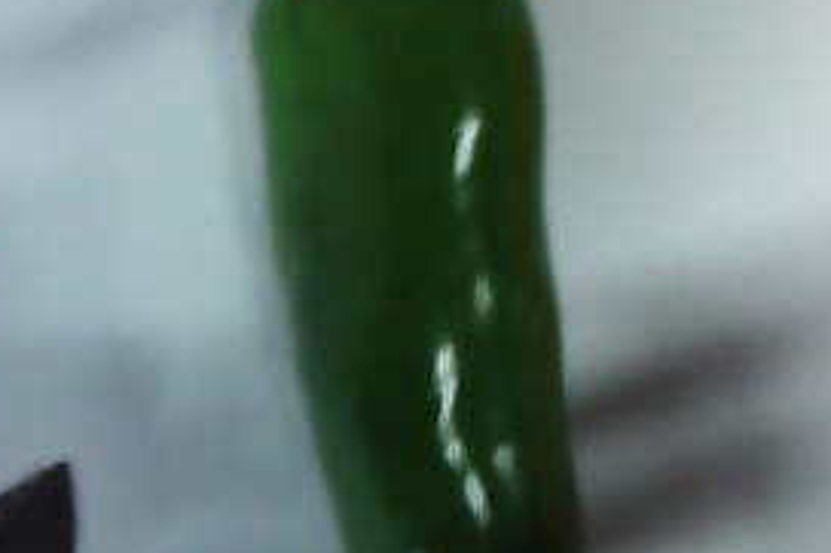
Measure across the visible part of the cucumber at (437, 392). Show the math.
Actual size: about 2.8 cm
Endpoints: (310, 422), (561, 365)
Size in the image = sqrt((561 - 310)^2 + (422 - 365)^2) = 257 px
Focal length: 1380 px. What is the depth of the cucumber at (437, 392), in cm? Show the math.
Distance = focal length * actual size / size in the image = 1380 * 2.8 / 257 = 15.0 cm
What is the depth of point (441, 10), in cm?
14.6
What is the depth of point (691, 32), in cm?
18.3
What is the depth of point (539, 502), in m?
0.146
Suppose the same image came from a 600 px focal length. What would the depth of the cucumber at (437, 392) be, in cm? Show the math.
Distance = focal length * actual size / size in the image = 600 * 2.8 / 257 = 6.5 cm
